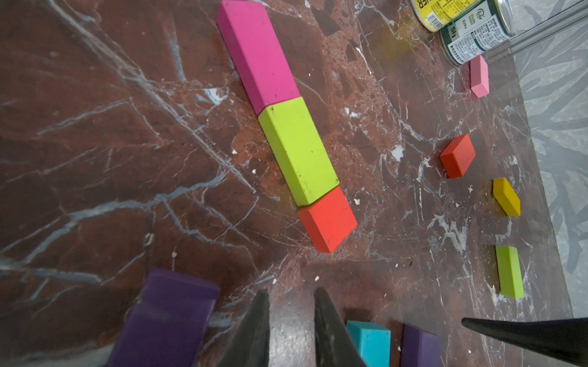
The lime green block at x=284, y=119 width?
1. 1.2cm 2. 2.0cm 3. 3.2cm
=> 3
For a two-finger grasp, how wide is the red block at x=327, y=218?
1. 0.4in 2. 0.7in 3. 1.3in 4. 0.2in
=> 3
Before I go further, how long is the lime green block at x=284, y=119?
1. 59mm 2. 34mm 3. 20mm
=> 1
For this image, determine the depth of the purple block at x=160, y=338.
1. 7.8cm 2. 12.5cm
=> 1
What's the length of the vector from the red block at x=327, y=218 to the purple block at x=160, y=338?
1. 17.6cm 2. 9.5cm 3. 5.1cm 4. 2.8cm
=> 2
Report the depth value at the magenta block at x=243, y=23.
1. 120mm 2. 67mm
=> 1
